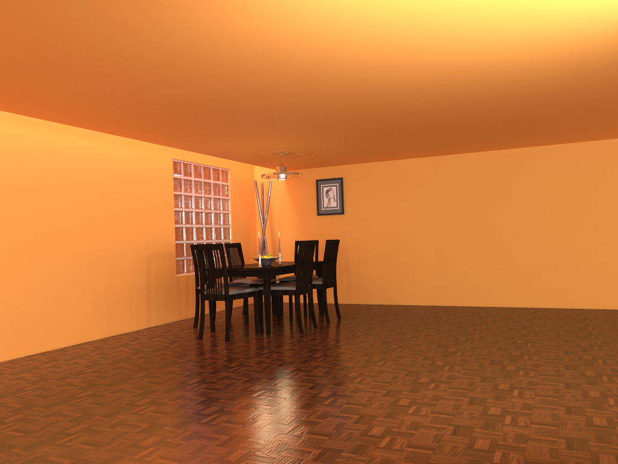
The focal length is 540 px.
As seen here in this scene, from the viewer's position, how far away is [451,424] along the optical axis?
2275mm

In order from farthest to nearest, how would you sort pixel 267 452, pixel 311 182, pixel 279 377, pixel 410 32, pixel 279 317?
pixel 311 182, pixel 279 317, pixel 279 377, pixel 410 32, pixel 267 452

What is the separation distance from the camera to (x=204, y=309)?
4.54 meters

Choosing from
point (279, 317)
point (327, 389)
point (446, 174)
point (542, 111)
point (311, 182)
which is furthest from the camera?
point (311, 182)

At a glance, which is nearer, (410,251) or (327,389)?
(327,389)

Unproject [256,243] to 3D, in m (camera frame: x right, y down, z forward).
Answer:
(-0.71, 0.15, 7.15)

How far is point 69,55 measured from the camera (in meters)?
2.53

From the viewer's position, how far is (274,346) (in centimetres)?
409

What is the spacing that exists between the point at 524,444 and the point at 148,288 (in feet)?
13.2

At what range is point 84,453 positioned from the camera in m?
2.09

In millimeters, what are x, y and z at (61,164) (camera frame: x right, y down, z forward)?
(-2034, -554, 4405)

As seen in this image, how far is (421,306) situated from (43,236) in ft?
13.1

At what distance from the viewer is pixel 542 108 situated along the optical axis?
395 cm

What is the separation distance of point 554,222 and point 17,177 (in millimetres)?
5042

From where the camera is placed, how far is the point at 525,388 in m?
2.76

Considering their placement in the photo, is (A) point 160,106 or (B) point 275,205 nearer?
(A) point 160,106

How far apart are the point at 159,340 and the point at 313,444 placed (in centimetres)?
274

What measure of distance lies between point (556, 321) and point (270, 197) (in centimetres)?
356

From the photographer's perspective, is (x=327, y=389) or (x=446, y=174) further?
(x=446, y=174)

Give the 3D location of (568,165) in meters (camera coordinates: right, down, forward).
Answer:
(2.70, -0.69, 5.57)

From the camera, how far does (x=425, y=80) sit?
3.14 m

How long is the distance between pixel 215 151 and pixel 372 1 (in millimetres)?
3449

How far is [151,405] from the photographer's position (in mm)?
2689
